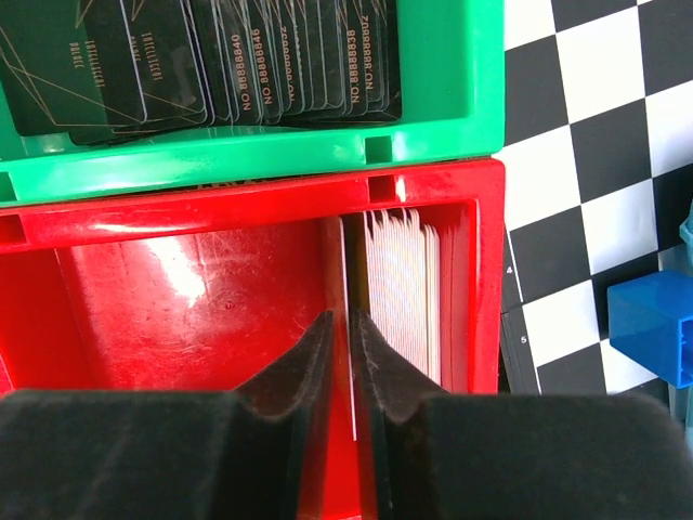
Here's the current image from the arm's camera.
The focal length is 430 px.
Question: How much is the distance from the spot at (186, 395) to the spot at (633, 35)?
A) 16 inches
B) 8 inches
Answer: B

Question: depth of the spot at (629, 259) relative to the spot at (226, 21), how much more
Roughly is fine.
Answer: 2 inches.

Question: Check whether the distance from the camera to the spot at (35, 271) is below 3 inches.
A) No
B) Yes
Answer: A

Question: I'd like the distance from the camera to the spot at (127, 293).
A) 7 inches
B) 4 inches
Answer: A

Question: Say the depth of the spot at (600, 295).
A) 15 inches
B) 4 inches
C) 8 inches
Answer: C

Question: Which is the closer of the two, the spot at (186, 395) or the spot at (633, 35)?
A) the spot at (186, 395)
B) the spot at (633, 35)
Answer: A

